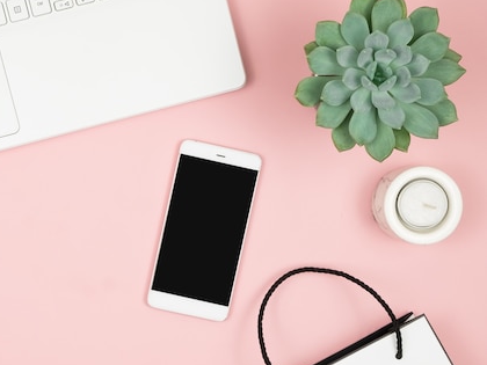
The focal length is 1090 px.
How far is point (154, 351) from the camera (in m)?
0.932
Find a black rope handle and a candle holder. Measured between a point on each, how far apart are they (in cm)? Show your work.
Black rope handle: pixel (317, 271), depth ≈ 91.5 cm
Candle holder: pixel (418, 204), depth ≈ 88.1 cm
Offset in the image plane ≈ 9.4 cm
Depth offset = 91.5 − 88.1 = 3.4 cm
Distance = √(offset in the image plane² + depth offset²) = √(9.4² + 3.4²) = 10.0 cm
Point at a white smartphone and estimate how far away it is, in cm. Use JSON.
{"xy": [203, 231], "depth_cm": 92.7}
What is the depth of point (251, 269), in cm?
92.7
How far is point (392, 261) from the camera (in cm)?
92.7
